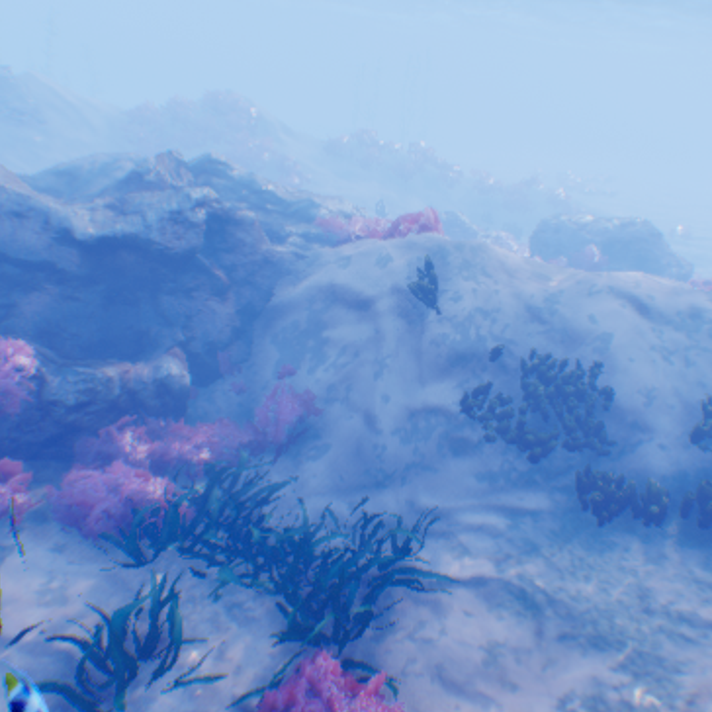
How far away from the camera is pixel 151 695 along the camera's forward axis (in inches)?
287

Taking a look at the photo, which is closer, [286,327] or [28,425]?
[28,425]

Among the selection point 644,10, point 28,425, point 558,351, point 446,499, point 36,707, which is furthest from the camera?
point 644,10

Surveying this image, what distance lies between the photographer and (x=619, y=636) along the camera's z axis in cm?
771

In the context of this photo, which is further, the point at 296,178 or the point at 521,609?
the point at 296,178

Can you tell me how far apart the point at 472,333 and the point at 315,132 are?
53.6 m

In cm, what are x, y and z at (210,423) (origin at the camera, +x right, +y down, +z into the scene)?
(-252, 113, 1142)

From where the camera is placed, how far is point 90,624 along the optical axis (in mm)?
7956

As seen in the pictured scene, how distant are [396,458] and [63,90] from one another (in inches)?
1068

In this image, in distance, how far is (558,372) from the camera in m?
11.7

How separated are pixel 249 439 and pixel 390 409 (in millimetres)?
2543

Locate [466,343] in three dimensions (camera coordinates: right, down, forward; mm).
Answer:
(2145, -280, 11827)

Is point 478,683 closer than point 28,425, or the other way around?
point 478,683

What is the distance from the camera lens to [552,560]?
9141 mm

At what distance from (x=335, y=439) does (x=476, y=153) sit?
53.7 m

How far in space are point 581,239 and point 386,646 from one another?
1728 cm

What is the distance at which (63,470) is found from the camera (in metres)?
9.36

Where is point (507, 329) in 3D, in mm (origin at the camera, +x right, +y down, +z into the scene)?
(2992, -550, 12012)

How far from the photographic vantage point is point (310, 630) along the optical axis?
7.47 m

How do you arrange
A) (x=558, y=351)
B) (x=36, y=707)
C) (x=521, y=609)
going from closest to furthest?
(x=36, y=707) < (x=521, y=609) < (x=558, y=351)

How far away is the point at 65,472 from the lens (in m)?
9.39

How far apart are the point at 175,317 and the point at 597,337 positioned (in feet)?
26.6

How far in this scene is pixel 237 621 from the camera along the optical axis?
8.23m
